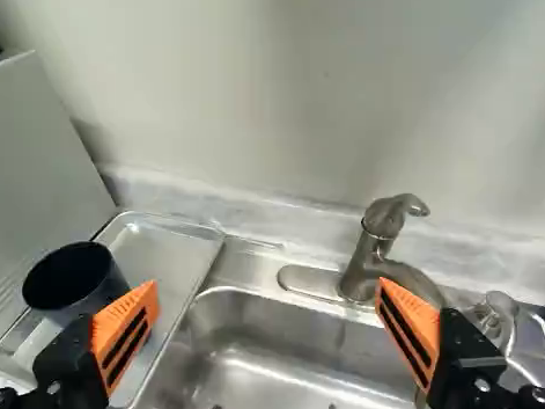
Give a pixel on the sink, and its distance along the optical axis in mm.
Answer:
[271,379], 534 mm

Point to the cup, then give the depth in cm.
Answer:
[74,282], 32.9 cm

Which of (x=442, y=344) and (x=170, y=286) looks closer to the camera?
(x=442, y=344)

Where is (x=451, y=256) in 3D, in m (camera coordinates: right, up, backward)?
(0.297, -0.088, -0.462)

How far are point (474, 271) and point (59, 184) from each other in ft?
2.269

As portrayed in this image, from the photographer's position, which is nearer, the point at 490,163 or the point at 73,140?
the point at 490,163

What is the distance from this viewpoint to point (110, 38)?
40.1 cm

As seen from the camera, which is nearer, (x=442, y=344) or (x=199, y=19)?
(x=442, y=344)

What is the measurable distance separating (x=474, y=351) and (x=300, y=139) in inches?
14.10

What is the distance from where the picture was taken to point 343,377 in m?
0.522

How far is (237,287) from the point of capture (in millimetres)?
467

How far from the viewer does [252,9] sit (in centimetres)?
33.7

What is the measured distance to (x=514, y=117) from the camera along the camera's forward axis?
34.1 centimetres

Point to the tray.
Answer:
[162, 253]

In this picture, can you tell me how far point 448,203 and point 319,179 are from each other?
0.657 ft

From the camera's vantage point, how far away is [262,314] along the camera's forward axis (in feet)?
1.586

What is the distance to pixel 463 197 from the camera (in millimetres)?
423

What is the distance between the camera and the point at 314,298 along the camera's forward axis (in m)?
0.449

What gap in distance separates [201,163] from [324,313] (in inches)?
13.21

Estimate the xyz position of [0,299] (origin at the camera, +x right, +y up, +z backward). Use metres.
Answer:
(-0.375, -0.131, -0.356)
